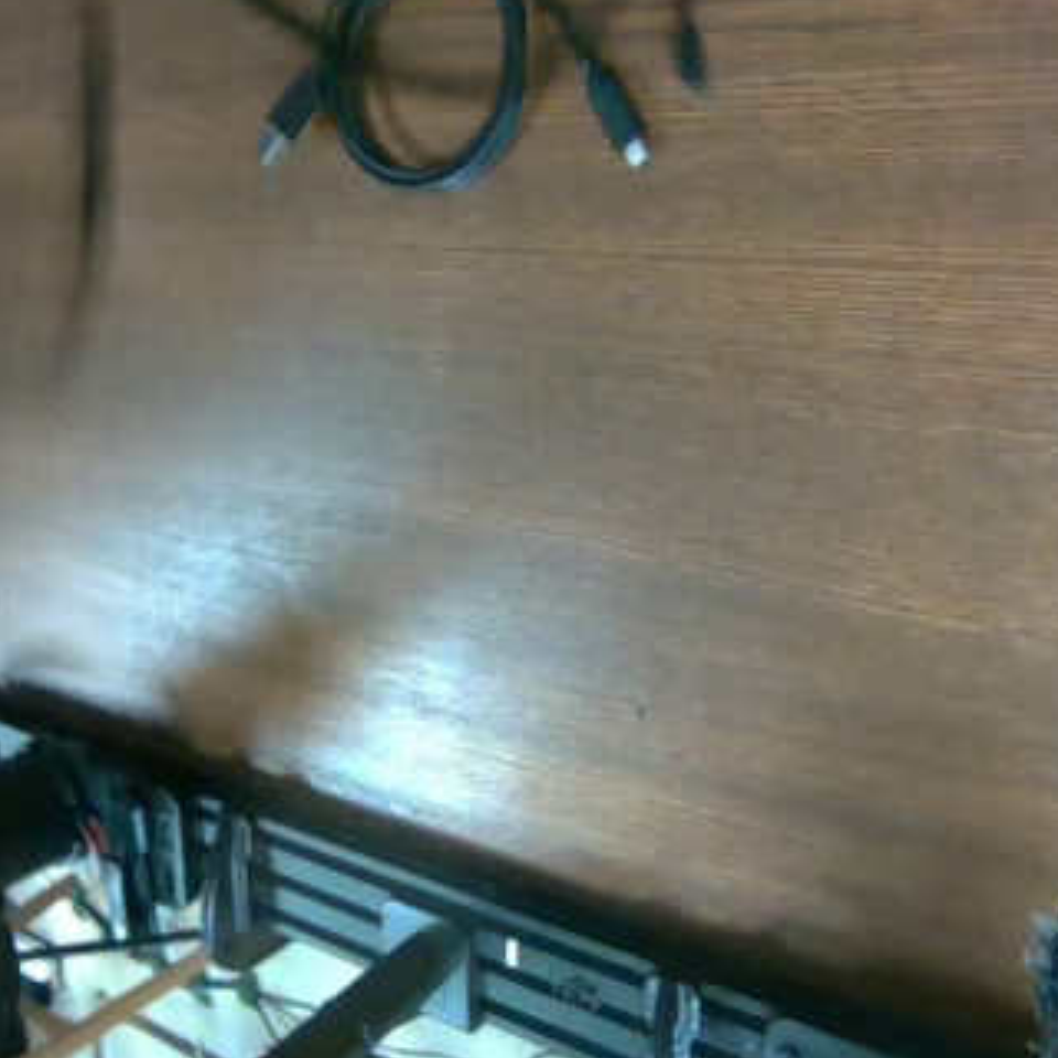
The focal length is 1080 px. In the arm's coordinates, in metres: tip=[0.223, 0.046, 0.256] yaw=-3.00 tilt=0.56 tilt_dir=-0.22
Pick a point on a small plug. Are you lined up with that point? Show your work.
Small plug: pixel (610, 100)
Spot straight below the gripper: (1001, 487)
Error right in the picture: about -0.130 m
Error up in the picture: about 0.116 m
Picture right, in the arm's axes = (cos(yaw), sin(yaw)) = (cos(-3.00), sin(-3.00)) = (-0.990, -0.141)
Picture up, in the arm's axes = (-sin(yaw), cos(yaw)) = (0.141, -0.990)
Move = error right * picture right + error up * picture up = -0.130 * (-0.990, -0.141) + 0.116 * (0.141, -0.990) = (0.145, -0.097) m
New position = tip + move = (0.223, 0.046) + (0.145, -0.097) = (0.368, -0.051) m
Length of the move = sqrt(0.145^2 + (-0.097)^2) = 0.174 m
Lined up (within 0.02 m)? 0.174 >= 0.02, so no
